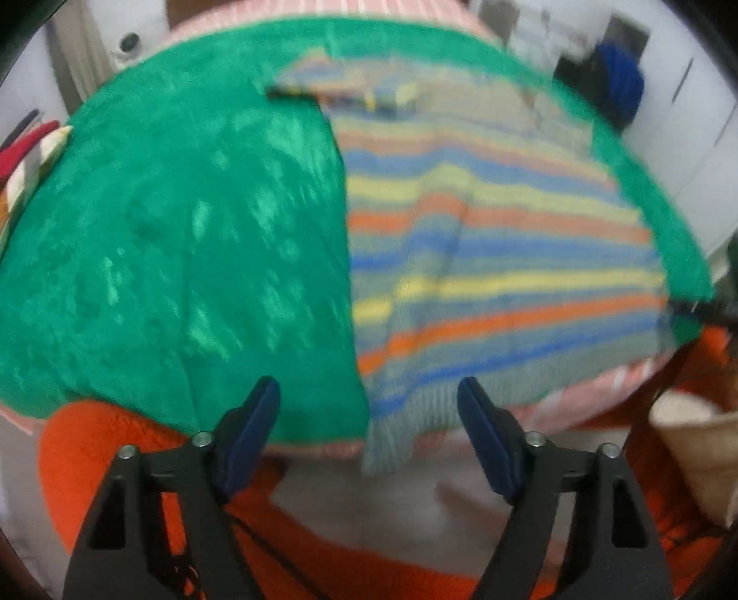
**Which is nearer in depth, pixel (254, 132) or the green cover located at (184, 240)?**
green cover located at (184, 240)

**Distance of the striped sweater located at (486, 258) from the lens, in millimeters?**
161

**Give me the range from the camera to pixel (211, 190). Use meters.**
0.163

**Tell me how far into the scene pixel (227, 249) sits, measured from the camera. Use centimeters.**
14.3

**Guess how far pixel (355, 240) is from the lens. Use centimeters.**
15.4

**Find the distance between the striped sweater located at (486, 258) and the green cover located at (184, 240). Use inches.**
7.2

